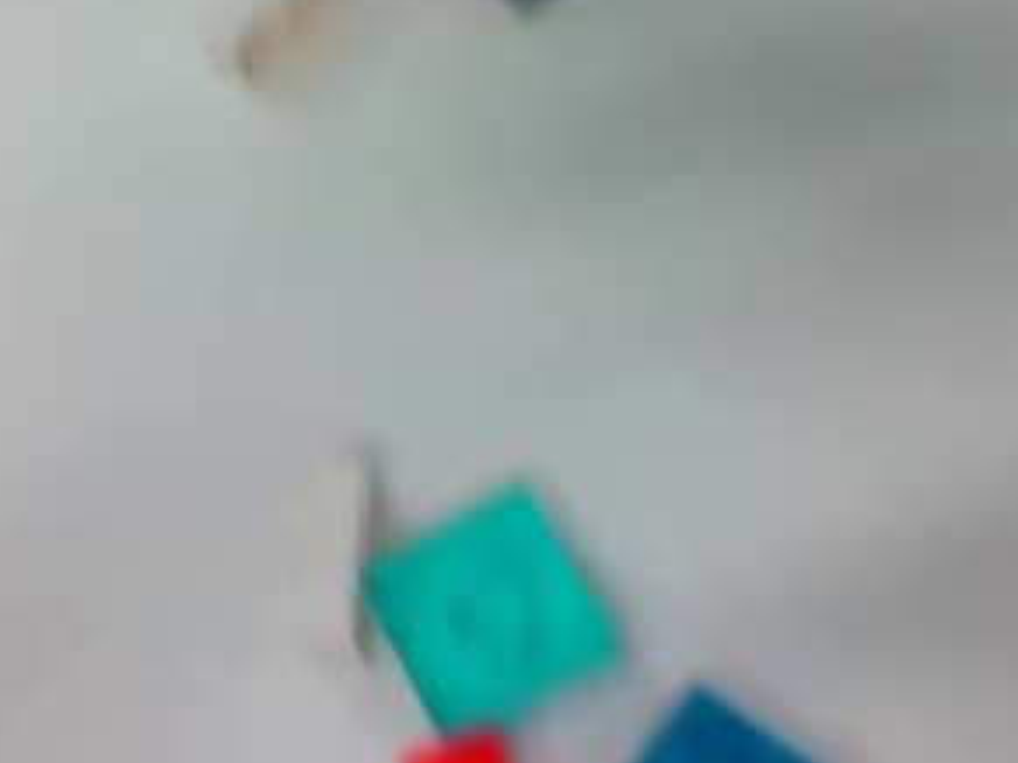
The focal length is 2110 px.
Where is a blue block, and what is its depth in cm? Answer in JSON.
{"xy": [491, 617], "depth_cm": 33.5}
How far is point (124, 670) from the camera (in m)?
0.350
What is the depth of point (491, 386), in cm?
36.7
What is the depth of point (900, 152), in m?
0.379
